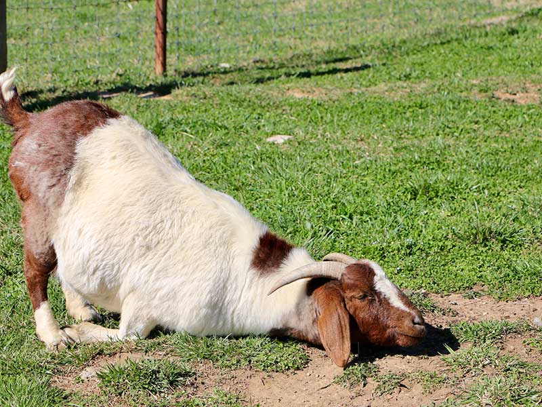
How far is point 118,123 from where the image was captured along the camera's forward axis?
9761 mm

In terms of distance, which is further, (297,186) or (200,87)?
(200,87)

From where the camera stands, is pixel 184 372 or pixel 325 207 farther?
pixel 325 207

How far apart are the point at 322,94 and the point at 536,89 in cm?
266

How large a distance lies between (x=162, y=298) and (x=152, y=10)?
2059 cm

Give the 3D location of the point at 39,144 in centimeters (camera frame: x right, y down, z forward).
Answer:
(-139, -35, 930)

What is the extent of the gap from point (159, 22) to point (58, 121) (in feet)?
37.2

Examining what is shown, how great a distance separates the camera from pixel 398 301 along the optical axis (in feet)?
28.4

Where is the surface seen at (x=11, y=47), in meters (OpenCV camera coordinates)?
(-3.93, -2.37, 23.43)

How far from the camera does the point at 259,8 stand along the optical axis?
29.3 meters

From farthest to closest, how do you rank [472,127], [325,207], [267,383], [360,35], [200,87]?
[360,35], [200,87], [472,127], [325,207], [267,383]

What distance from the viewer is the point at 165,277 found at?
29.0 feet

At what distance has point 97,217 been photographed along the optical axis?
29.4 feet

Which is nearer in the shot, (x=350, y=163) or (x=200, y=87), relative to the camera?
(x=350, y=163)

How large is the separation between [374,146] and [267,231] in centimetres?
614

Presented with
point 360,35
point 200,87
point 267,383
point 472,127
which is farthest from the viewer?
point 360,35

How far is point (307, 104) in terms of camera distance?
18206 mm

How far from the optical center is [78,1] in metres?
29.0

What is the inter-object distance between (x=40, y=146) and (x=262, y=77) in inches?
469

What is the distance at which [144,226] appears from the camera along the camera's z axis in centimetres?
895

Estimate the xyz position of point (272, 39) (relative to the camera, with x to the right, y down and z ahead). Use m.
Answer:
(0.02, -2.74, 25.95)

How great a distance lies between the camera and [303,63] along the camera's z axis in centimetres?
2288

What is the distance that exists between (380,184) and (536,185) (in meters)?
1.34
